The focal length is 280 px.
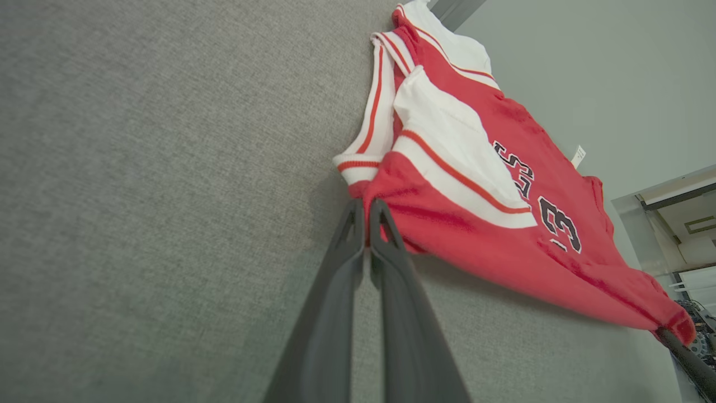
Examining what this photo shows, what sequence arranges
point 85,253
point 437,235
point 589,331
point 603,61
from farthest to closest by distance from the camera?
point 603,61 → point 589,331 → point 437,235 → point 85,253

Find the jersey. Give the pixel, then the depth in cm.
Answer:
(448, 224), 15.3 cm

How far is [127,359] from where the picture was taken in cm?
9.2

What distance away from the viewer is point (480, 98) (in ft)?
0.926

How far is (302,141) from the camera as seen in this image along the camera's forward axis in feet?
0.496

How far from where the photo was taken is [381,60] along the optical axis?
0.208 m

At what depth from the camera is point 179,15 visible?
0.446 feet

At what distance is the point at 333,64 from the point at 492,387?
240 mm

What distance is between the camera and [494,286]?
0.200 m

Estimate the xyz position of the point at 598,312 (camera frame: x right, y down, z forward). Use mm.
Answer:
(210, 105, 229)

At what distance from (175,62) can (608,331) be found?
1.485 ft

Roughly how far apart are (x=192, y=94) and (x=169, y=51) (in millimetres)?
24

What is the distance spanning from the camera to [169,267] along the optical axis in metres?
0.105

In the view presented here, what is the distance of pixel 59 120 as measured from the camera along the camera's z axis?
0.318 feet

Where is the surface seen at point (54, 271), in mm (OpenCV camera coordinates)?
(-103, 27, 87)

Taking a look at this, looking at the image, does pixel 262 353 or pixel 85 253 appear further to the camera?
pixel 262 353

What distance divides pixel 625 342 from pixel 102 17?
21.40 inches

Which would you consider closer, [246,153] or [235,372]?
[235,372]
